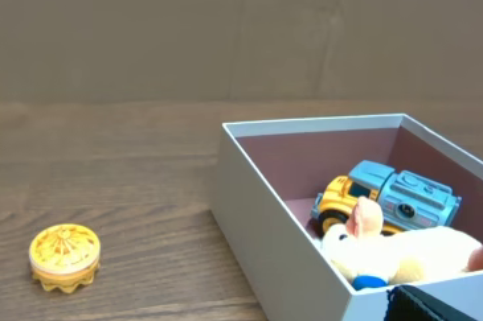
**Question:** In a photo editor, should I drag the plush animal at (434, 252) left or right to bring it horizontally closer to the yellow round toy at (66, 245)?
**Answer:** left

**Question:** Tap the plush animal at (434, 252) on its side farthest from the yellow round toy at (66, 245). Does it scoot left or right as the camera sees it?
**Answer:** left

